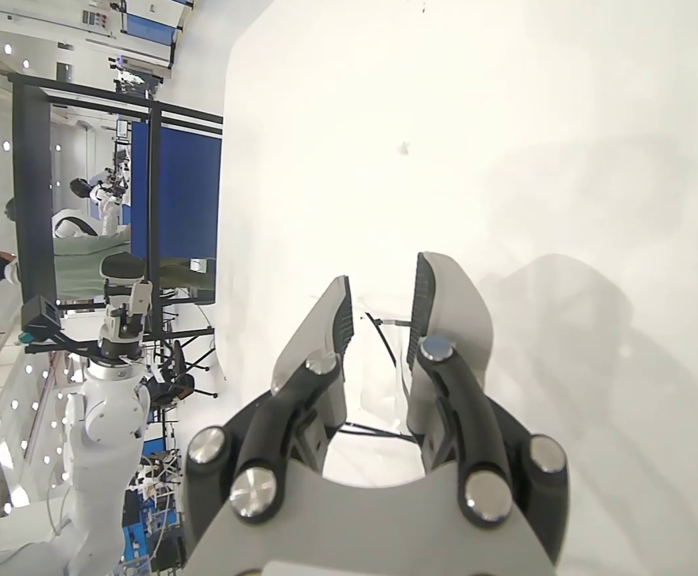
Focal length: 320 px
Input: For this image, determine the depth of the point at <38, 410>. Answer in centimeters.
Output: 442.8
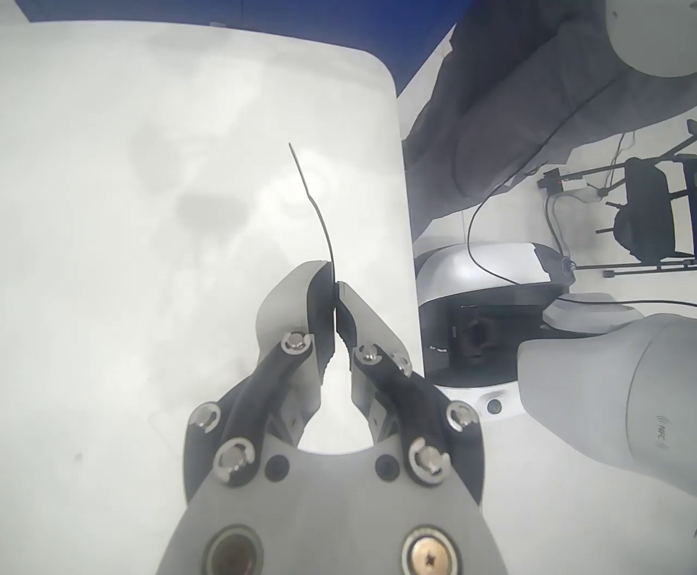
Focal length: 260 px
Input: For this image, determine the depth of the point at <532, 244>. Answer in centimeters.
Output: 86.4
